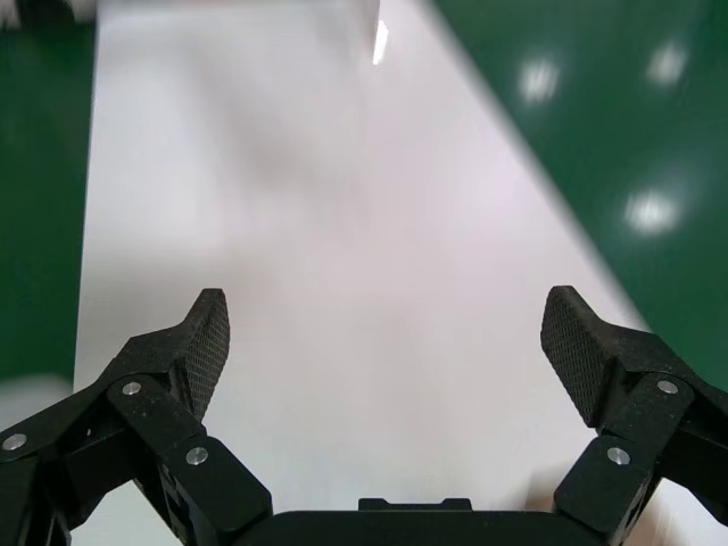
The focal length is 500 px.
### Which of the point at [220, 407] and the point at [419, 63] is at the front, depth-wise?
The point at [220, 407].

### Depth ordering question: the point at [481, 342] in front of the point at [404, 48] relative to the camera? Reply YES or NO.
YES.

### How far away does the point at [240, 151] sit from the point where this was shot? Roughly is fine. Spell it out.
Five hundred ninety millimetres.

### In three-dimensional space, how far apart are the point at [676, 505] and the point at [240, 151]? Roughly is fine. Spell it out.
Five hundred fifty-three millimetres.

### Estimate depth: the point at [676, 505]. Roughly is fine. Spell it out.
Three hundred ninety-six millimetres.

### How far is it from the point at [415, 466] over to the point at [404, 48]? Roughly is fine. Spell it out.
Five hundred thirty-seven millimetres.

